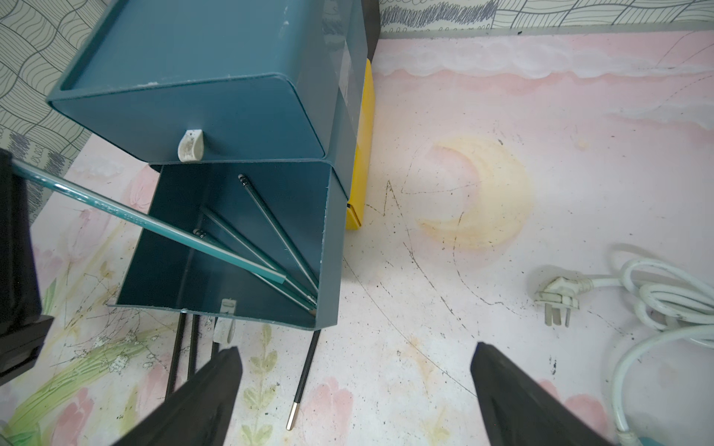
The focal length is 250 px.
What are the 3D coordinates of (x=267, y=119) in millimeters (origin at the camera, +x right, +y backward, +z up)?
(-55, -160, 59)

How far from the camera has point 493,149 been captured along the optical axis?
0.335m

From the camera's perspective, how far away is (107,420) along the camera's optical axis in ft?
1.036

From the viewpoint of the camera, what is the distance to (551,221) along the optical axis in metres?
0.288

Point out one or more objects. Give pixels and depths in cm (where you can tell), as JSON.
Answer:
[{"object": "counter", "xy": [463, 194], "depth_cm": 32.2}, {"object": "white cable", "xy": [657, 294]}]

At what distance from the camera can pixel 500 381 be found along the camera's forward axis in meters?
0.079

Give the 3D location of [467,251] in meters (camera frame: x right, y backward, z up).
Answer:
(0.135, -0.296, -0.037)

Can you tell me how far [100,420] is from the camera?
31.8cm

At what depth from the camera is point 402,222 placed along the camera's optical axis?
32.6 cm

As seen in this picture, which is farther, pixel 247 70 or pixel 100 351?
pixel 100 351

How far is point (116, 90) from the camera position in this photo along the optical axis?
154 mm

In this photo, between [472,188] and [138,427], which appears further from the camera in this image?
[472,188]

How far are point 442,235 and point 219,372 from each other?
276mm

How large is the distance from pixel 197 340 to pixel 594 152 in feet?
1.801

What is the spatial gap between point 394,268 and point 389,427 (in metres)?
0.150

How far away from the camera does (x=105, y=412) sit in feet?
1.050

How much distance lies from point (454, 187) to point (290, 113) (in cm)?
24.6

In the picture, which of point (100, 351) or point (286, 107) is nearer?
point (286, 107)
